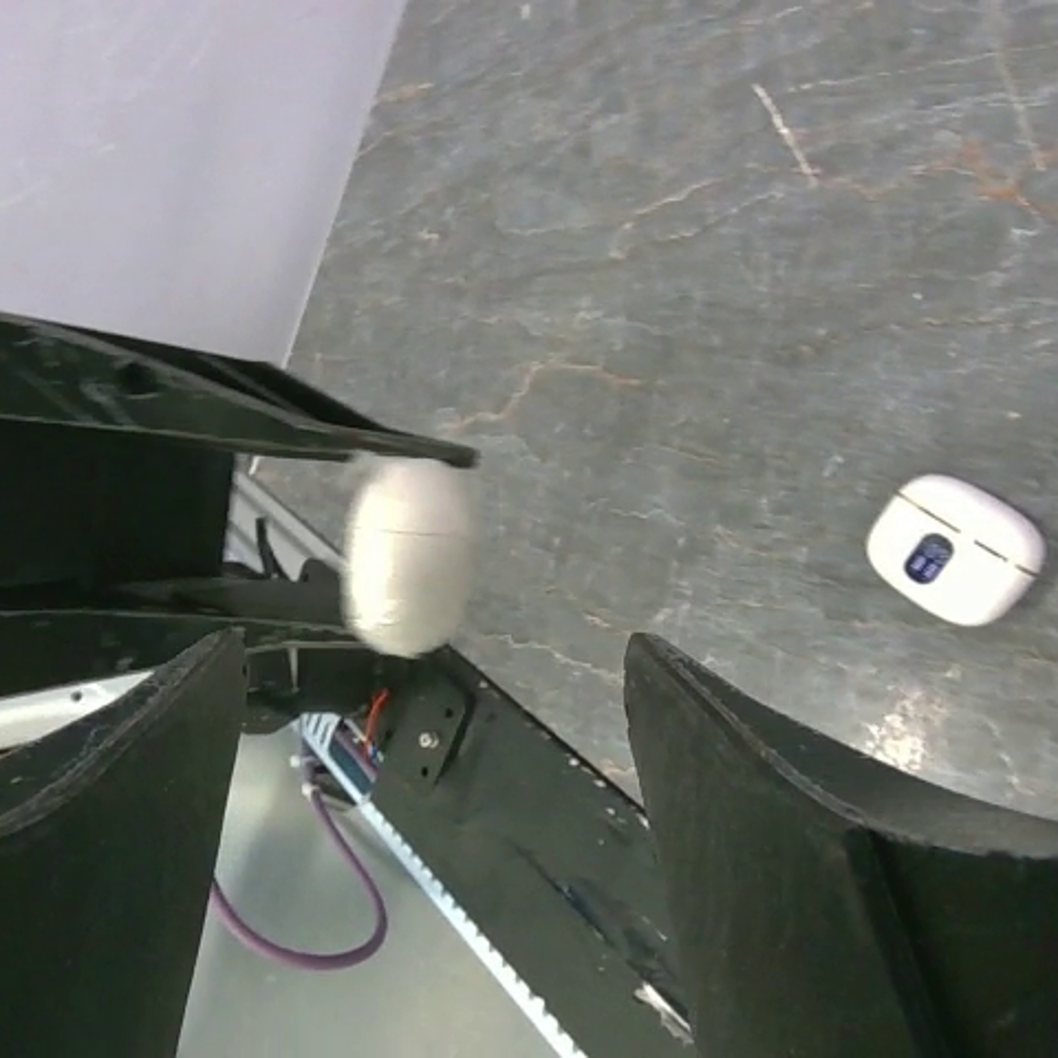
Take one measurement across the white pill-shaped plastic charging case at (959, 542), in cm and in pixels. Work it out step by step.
Actual span ≈ 4.4 cm
Edges: (918, 605), (990, 497)
Span in pixels = √((990 − 918)² + (605 − 497)²) = 130 px
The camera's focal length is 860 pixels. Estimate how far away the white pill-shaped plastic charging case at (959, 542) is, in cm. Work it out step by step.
Distance = focal length × actual span / span in pixels = 860 × 4.4 / 130 = 29.1 cm
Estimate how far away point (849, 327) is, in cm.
36.2
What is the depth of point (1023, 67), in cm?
32.4
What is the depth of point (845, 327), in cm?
36.2
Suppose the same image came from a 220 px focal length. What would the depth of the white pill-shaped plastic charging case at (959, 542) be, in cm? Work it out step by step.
Distance = focal length × actual span / span in pixels = 220 × 4.4 / 130 = 7.4 cm
